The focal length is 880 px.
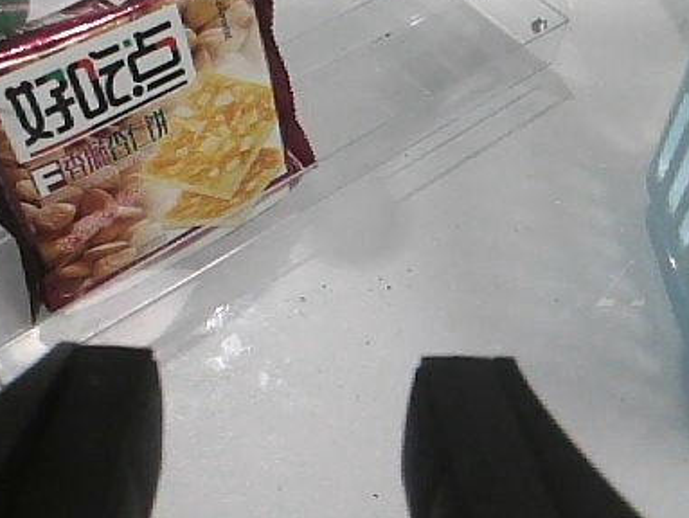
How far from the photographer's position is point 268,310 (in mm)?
402

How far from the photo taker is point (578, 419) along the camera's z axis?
0.385 m

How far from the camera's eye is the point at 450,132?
0.475 metres

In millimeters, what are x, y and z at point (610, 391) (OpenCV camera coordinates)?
(114, 56, 394)

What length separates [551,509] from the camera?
3.41 inches

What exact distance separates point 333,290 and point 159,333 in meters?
0.082

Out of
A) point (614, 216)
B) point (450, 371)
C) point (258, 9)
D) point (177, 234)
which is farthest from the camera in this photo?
point (614, 216)

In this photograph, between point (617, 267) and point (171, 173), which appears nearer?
point (171, 173)

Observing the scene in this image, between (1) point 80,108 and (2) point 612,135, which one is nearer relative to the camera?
(1) point 80,108

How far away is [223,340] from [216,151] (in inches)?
3.29

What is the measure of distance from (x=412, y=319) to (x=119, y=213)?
140mm

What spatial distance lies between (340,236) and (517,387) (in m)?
0.322

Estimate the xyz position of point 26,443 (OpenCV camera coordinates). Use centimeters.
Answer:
(-3.3, 1.9, 9.0)

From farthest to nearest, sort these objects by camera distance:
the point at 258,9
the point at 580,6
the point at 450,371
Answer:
the point at 580,6 > the point at 258,9 > the point at 450,371

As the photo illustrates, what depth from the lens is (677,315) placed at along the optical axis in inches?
16.49

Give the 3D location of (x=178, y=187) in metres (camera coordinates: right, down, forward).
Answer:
(-0.071, -0.031, 0.375)

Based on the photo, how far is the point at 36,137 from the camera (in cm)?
32.2

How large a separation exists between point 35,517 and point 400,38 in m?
0.463

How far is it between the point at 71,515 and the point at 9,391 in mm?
21

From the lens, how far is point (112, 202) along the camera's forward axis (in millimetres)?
356

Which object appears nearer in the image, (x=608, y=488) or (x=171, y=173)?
(x=608, y=488)

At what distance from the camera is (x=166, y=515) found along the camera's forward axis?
34.6 cm

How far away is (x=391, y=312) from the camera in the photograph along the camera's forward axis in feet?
1.334
